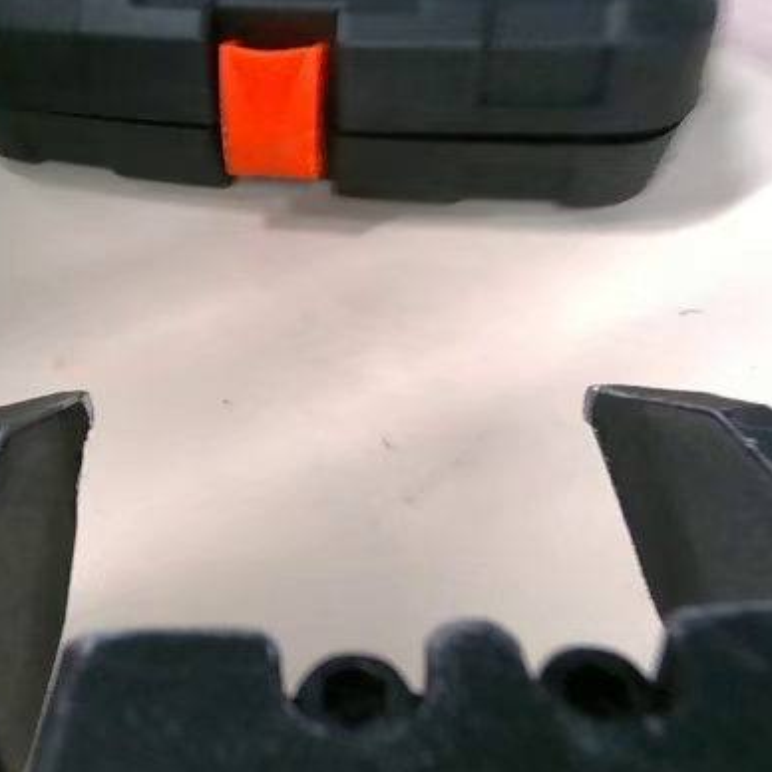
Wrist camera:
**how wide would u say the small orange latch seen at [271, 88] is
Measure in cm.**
Roughly 2.7 centimeters.

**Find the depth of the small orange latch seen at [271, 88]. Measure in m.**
Roughly 0.197 meters.

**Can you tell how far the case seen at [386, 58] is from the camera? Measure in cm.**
Roughly 19.4 centimeters.

